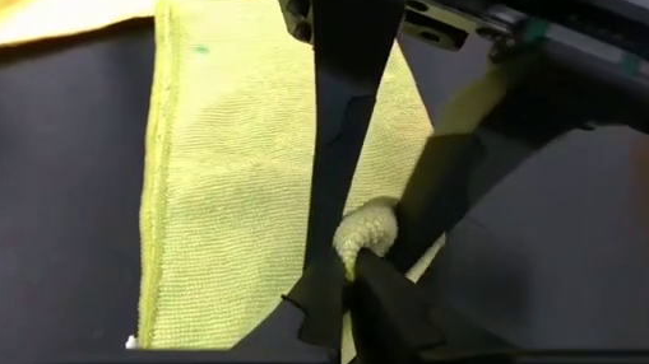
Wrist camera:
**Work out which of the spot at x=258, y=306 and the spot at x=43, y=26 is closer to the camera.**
the spot at x=258, y=306

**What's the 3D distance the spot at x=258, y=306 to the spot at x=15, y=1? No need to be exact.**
approx. 0.28 m

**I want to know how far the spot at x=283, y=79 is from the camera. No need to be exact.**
approx. 0.24 m

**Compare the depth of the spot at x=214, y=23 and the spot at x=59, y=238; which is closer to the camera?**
the spot at x=59, y=238

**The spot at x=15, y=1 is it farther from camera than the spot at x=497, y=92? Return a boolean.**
true

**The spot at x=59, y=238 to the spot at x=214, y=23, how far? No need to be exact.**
approx. 0.16 m

